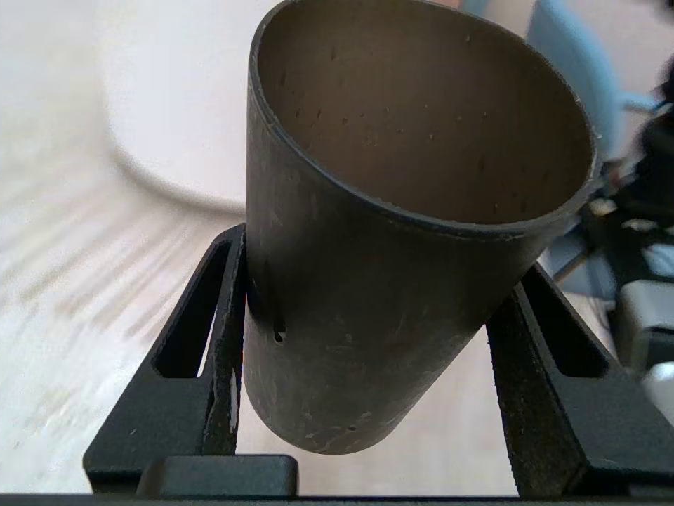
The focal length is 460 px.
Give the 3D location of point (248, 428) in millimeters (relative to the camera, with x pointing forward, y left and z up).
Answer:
(212, 42, -83)

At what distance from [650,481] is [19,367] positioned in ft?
0.852

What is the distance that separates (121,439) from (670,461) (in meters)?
0.090

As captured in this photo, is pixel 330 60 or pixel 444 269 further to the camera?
pixel 330 60

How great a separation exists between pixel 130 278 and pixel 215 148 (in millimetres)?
97

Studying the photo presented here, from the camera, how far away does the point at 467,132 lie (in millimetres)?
137

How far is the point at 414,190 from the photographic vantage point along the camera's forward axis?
0.155 metres

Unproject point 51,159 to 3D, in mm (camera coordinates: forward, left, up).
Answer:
(348, 225, 74)

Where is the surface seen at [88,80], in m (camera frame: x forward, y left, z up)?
(0.450, 0.251, 0.175)

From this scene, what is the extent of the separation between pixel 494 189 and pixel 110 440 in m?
0.113

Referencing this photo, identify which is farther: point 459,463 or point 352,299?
point 459,463

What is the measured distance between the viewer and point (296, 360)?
0.389 feet

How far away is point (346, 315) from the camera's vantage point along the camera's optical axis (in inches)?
3.84

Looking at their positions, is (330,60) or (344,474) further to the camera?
(344,474)

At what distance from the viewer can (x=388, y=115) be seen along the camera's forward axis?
5.72 inches

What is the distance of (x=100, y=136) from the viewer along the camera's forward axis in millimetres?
381

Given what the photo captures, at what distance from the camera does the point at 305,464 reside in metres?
0.210

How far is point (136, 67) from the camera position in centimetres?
26.7

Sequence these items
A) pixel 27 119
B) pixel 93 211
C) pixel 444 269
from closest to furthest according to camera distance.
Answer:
1. pixel 444 269
2. pixel 93 211
3. pixel 27 119

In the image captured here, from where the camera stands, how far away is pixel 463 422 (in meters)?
0.245

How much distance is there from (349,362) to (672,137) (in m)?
0.502

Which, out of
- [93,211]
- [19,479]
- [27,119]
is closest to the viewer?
[19,479]
